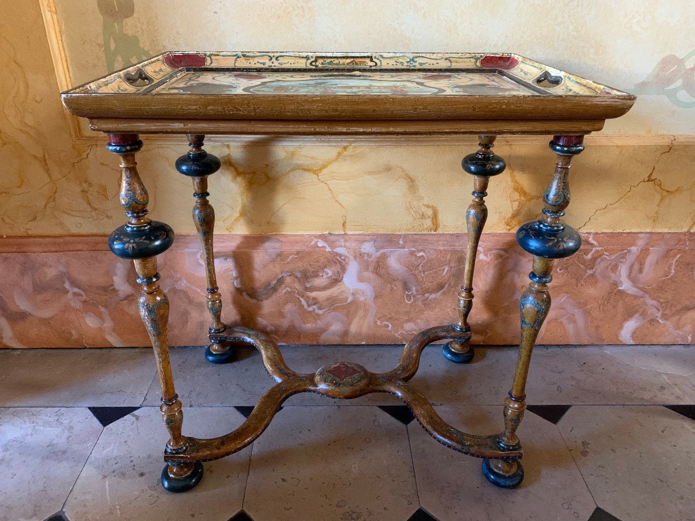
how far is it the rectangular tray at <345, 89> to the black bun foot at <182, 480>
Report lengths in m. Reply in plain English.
Straight-line distance, the rectangular tray at <345, 89> to the black bun foot at <182, 480>: 0.74 m.
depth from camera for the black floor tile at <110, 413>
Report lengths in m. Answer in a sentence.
The black floor tile at <110, 413> is at a depth of 1.40 m.
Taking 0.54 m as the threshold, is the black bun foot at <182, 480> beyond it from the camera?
yes
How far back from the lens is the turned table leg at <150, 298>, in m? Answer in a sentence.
Judging by eye, the turned table leg at <150, 298> is 1.10 m from the camera.
